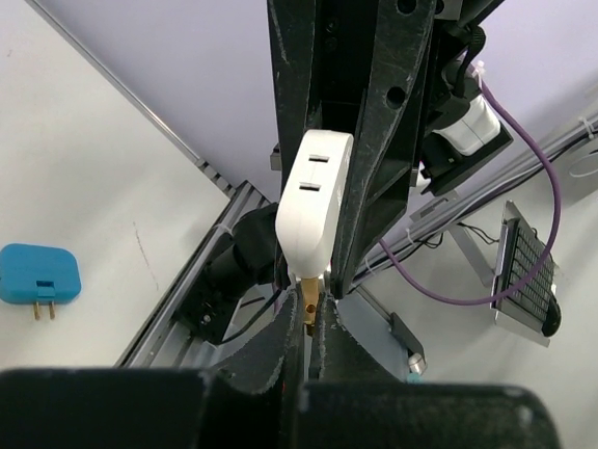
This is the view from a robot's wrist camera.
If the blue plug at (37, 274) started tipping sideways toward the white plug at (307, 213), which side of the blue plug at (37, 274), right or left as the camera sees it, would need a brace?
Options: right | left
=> right
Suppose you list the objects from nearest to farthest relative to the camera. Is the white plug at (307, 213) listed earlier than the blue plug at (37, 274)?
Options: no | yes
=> yes
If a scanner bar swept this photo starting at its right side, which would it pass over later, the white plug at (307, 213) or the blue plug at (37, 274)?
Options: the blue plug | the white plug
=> the blue plug
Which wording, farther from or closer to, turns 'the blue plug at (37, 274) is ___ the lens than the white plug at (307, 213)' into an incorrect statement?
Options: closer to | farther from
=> closer to
